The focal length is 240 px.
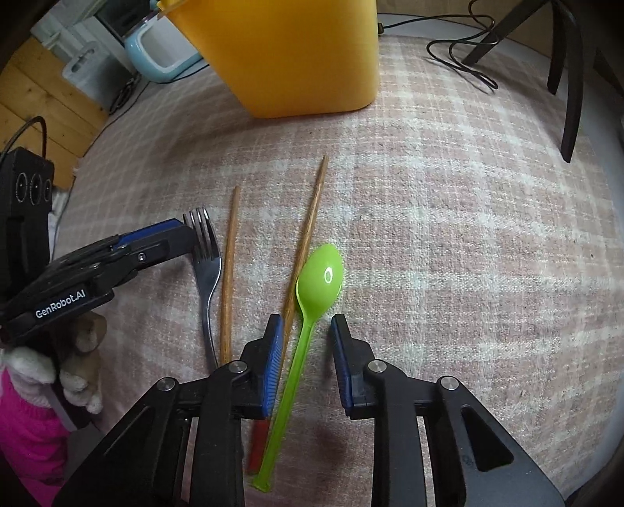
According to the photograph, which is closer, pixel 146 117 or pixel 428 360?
pixel 428 360

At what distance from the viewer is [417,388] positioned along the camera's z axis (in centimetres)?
6.8

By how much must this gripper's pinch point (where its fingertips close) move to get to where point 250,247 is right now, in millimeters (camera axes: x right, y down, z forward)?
(-38, -44, 23)

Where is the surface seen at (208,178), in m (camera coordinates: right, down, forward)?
(-0.082, -0.067, 0.179)

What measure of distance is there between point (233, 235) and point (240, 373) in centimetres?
10.2

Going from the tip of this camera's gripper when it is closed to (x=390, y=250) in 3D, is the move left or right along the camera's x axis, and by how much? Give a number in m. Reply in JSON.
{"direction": "right", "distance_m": 0.045}

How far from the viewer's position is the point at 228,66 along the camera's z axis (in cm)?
11.9

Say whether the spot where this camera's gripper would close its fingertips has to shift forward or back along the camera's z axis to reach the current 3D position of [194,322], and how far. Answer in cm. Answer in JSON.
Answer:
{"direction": "forward", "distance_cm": 2.0}

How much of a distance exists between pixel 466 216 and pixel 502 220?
28 mm

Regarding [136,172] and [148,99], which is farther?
[148,99]

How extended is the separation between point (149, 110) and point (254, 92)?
281 mm

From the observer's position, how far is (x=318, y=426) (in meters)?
0.113

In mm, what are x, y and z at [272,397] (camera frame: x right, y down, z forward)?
(-13, 49, 74)

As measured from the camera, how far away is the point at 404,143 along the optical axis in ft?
0.469

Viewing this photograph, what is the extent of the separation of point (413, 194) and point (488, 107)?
132 millimetres

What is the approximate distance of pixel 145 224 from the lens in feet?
0.623

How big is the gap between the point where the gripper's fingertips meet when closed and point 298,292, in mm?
20

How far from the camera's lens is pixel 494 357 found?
0.316 feet

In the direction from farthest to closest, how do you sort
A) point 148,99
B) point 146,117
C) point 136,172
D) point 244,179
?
point 148,99 → point 146,117 → point 136,172 → point 244,179

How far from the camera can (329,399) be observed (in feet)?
0.380

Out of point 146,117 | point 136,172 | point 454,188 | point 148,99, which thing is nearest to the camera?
point 454,188

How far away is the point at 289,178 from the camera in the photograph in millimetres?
158

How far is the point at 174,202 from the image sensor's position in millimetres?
184

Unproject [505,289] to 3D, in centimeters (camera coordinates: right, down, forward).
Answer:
(11.4, 1.7, 10.4)

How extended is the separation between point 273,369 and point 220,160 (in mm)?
169

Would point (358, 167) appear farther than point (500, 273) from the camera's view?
Yes
